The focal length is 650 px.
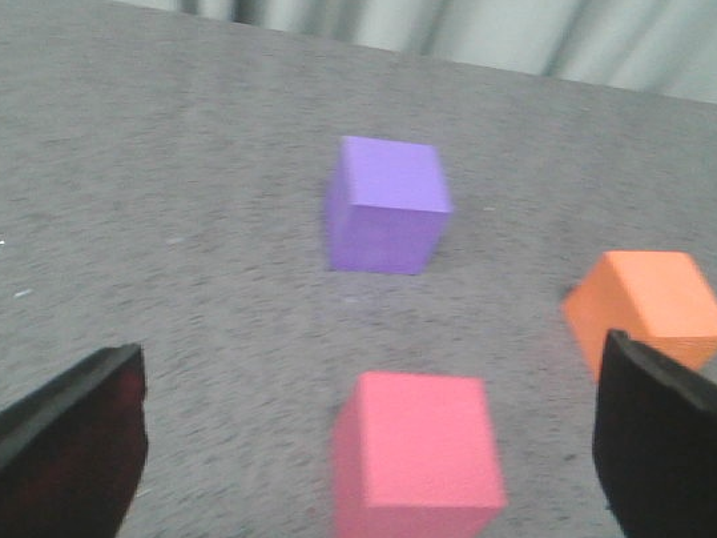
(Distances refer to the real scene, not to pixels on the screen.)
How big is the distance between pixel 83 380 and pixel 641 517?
79 mm

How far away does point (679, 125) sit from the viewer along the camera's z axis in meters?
0.631

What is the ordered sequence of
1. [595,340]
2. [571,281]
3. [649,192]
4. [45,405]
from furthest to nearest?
[649,192] → [571,281] → [595,340] → [45,405]

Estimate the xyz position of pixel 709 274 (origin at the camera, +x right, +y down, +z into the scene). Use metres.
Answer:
(0.266, 0.004, 0.494)

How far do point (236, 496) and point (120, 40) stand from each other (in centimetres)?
36.8

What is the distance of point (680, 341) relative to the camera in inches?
14.28

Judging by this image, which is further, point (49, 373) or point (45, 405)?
point (49, 373)

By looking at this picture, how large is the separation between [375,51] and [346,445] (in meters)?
0.394

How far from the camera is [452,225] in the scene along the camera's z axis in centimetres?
46.1

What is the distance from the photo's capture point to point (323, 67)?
550 mm

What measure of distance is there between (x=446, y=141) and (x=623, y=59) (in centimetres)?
24.3

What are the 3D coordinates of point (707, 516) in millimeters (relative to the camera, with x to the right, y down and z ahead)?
(42, 30, 80)

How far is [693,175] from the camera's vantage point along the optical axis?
579mm

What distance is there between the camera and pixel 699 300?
14.99 inches

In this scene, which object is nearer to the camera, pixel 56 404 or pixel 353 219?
pixel 56 404

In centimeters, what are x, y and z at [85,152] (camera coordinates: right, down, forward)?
(-17.6, -7.5, 42.3)

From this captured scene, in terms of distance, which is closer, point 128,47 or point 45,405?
point 45,405

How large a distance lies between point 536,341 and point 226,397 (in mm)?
193

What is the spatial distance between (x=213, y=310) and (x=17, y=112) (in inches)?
7.88

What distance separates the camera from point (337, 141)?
0.490 m

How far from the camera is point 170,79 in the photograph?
1.608 feet

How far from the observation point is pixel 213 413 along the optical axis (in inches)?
13.04

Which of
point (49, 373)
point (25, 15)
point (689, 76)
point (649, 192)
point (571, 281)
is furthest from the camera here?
point (689, 76)
